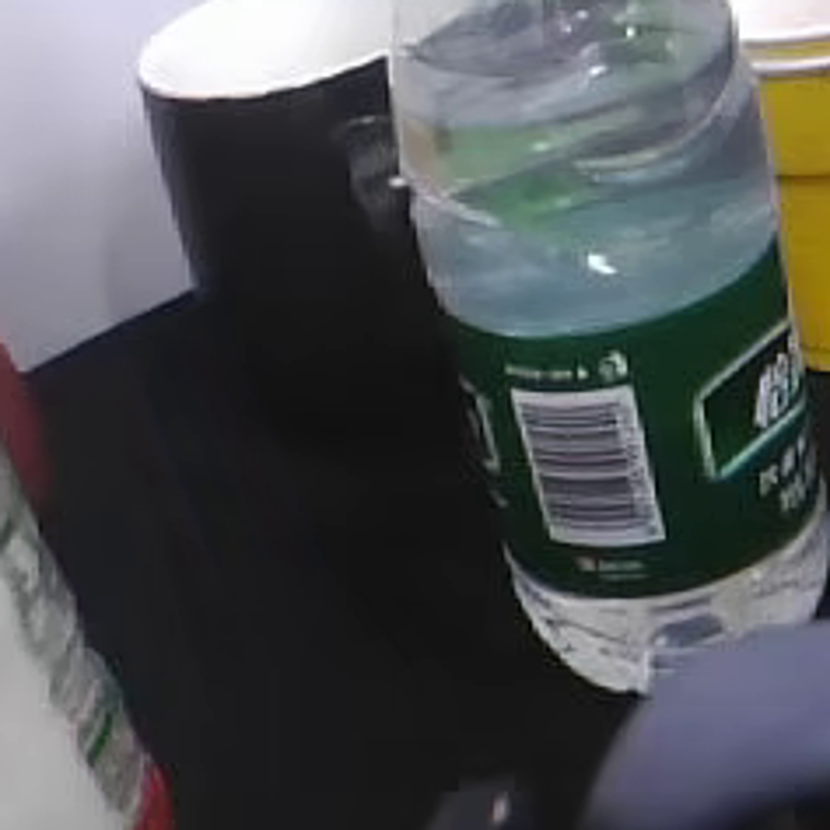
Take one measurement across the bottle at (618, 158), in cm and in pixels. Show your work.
Actual size ≈ 5.4 cm
Edges: (416, 198), (760, 131)
Size in pixels = √((760 − 416)² + (198 − 131)²) = 350 px
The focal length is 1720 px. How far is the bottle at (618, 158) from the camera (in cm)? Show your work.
Depth = focal length × actual size / size in pixels = 1720 × 5.4 / 350 = 26.5 cm
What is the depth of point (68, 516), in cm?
39.4
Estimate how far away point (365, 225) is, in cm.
35.6
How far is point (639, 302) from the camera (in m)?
0.263
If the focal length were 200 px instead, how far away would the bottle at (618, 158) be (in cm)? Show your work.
Depth = focal length × actual size / size in pixels = 200 × 5.4 / 350 = 3.1 cm
